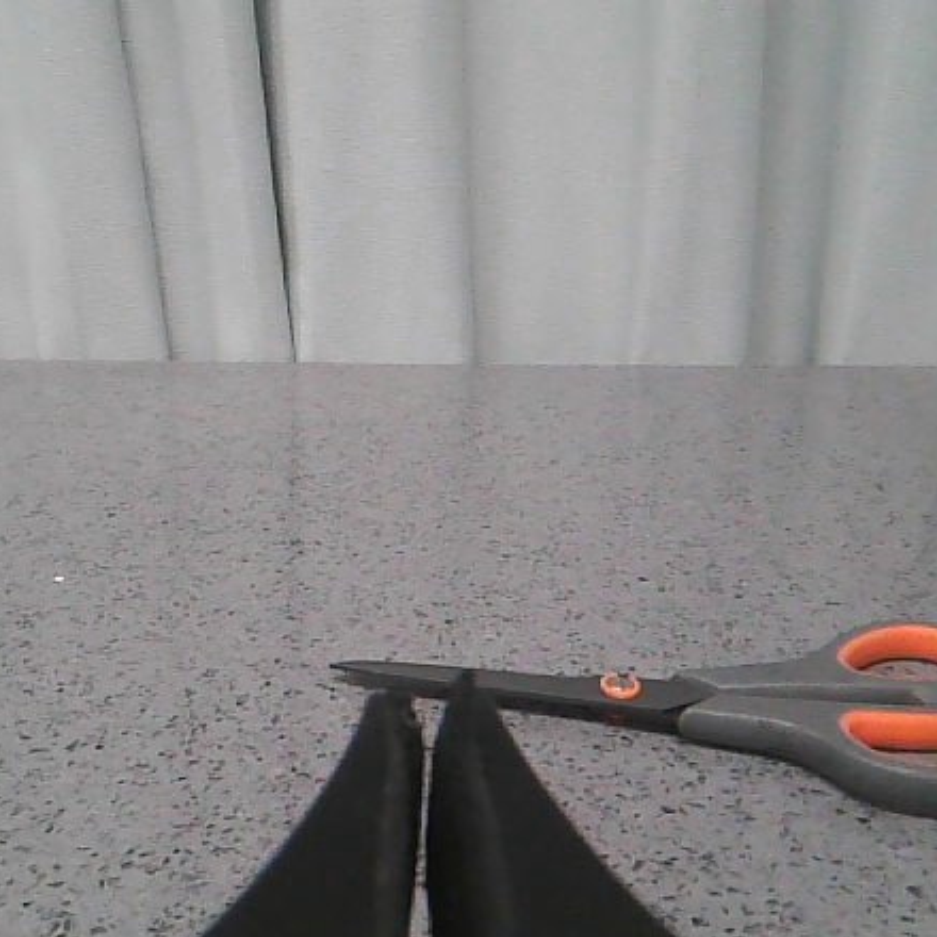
The distance from the fingertips to the whole scissors seen at 769,703 is 0.187 m.
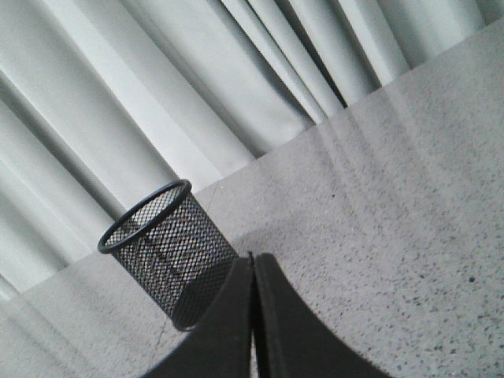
The distance from the fingertips to the bucket seen at 165,247 is 0.181 m.
